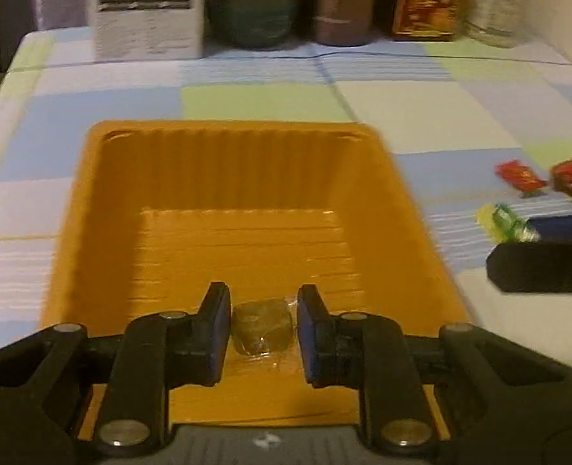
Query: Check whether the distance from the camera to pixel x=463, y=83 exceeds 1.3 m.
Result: No.
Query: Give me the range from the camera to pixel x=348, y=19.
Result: I'd say 0.593 m.
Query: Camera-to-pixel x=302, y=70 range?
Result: About 0.560 m from the camera.
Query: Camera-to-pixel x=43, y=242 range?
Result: Looks like 0.326 m.
